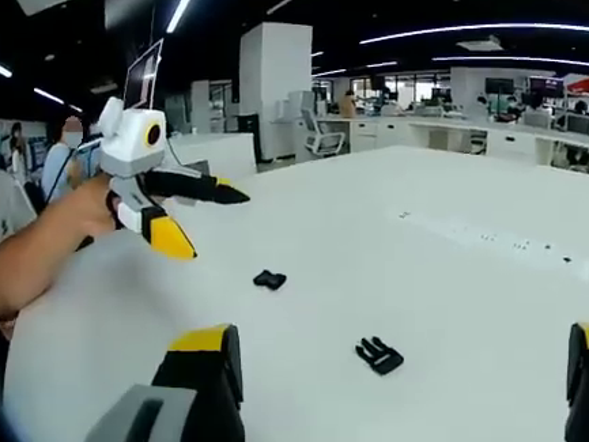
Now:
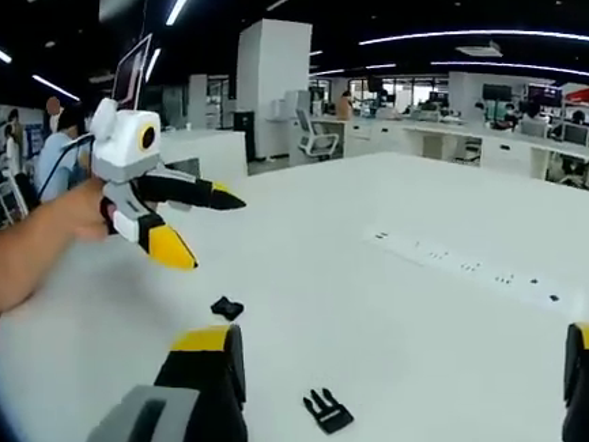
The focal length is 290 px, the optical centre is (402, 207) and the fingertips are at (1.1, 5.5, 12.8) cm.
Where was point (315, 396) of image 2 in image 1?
[365, 343]
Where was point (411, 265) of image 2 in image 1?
[432, 240]
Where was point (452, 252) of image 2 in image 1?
[471, 226]
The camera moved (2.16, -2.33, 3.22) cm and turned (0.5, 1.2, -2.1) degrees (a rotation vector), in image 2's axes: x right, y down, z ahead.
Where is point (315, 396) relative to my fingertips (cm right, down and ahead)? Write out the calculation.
Same point in image 1: (365, 343)
Lens distortion: too large to triangulate
Depth by eye: about 14.8 cm
Right of the camera: about -5.5 cm
Down from the camera: about 11.9 cm
From the fingertips = (right, down, depth) - fingertips = (-5.5, 11.9, 14.8) - (1.1, 5.5, 12.8) = (-6.6, 6.4, 2.0) cm
If I closed now, would that point be between the fingertips? no
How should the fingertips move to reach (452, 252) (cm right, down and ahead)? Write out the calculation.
Same point in image 1: (471, 226)
Lens distortion: small
With the camera's turn undone = (471, 226) rotated by (-0.5, -1.2, 2.1) degrees = (464, 231)
Shift in y = 231 - 252 = -21 px
Pixels from centre = 231 - 207 = 24 px
Depth = (focal length * move down - pixels from centre * move ahead) / shift = (290 * (-2.33) - 24 * 3.22) / (-21) = (-675.7 - 77.28) / (-21) = -752.98 / (-21) = 35.9 cm
Right of the camera = (x - centre x) * depth / focal length = (452 - 402) * 35.9 / 290 = 6.2 cm
Down from the camera = (y - centre y) * depth / focal length = (252 - 207) * 35.9 / 290 = 5.6 cm
From the fingertips = (right, down, depth) - fingertips = (6.2, 5.6, 35.9) - (1.1, 5.5, 12.8) = (5.1, 0.1, 23.1) cm
If I closed now, would that point be between the fingertips? no
